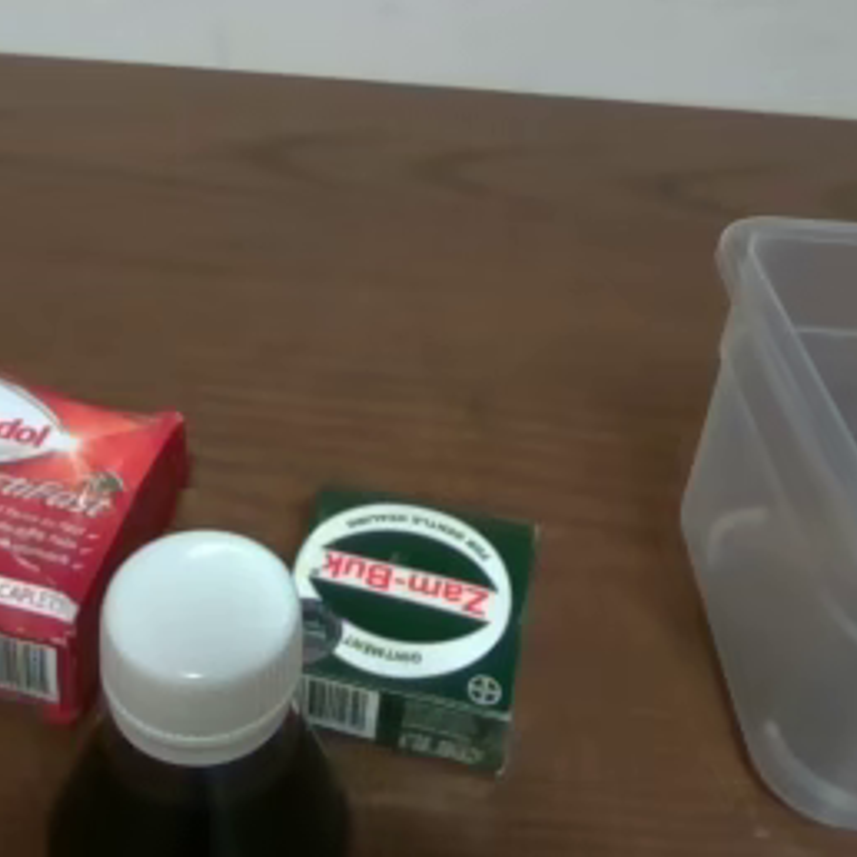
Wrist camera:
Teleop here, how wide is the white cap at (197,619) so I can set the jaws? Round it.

0.03m

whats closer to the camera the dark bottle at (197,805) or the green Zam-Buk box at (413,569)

the dark bottle

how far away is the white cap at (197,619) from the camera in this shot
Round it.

0.16m

